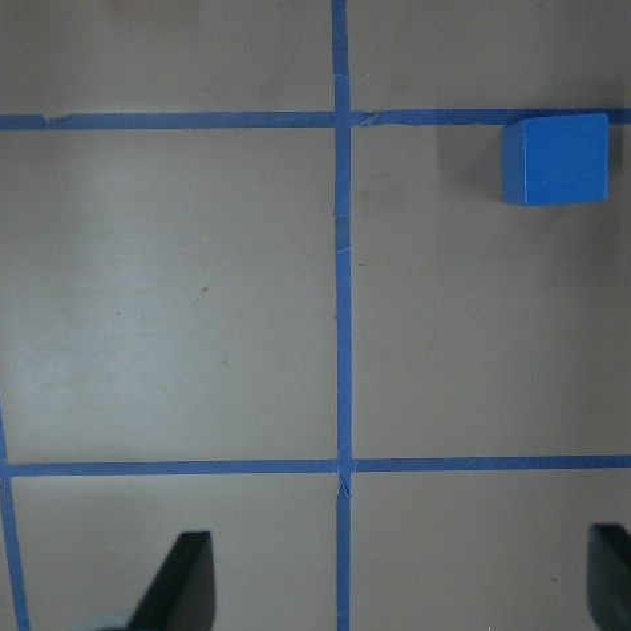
Width of the blue block greater than 1.6 in? Return a boolean. -> True
